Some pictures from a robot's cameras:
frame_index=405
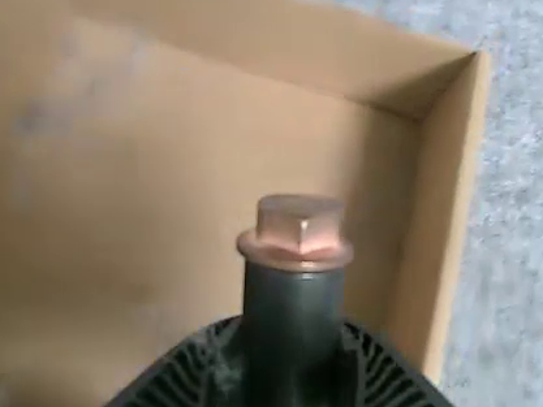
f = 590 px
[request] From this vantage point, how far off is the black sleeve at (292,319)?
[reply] 96 mm
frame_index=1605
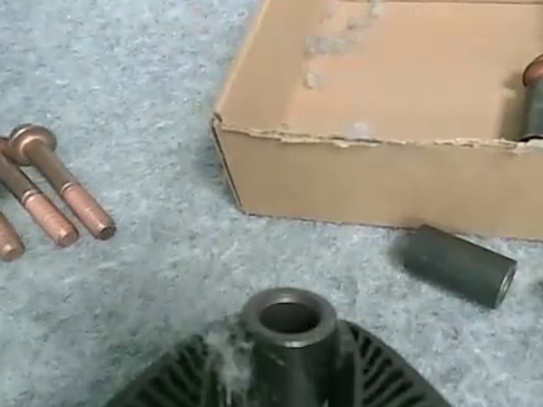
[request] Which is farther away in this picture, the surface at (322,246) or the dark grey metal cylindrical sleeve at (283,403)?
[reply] the surface at (322,246)
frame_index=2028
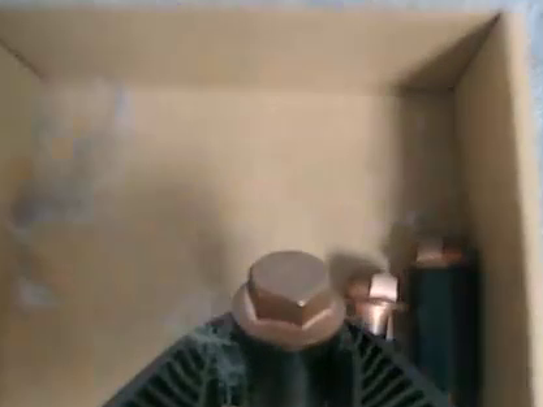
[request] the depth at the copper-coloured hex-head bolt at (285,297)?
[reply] 105 mm
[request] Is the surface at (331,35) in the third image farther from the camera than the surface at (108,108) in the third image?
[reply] no
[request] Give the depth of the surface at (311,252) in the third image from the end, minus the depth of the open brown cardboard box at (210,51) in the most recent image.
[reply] -91 mm
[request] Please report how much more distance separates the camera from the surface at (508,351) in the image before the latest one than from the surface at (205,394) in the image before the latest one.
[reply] 81 mm
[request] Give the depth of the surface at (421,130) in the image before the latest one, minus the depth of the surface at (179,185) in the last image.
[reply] 50 mm
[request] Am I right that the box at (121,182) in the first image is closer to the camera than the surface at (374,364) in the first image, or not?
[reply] no
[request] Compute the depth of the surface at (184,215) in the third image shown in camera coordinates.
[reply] 198 mm
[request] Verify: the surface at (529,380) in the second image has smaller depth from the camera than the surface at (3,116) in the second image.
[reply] yes
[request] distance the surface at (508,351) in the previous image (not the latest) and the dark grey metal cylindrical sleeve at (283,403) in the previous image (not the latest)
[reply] 101 mm
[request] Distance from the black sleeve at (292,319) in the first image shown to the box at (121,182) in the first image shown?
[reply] 134 mm
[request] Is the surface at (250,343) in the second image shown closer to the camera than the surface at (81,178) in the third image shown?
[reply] yes
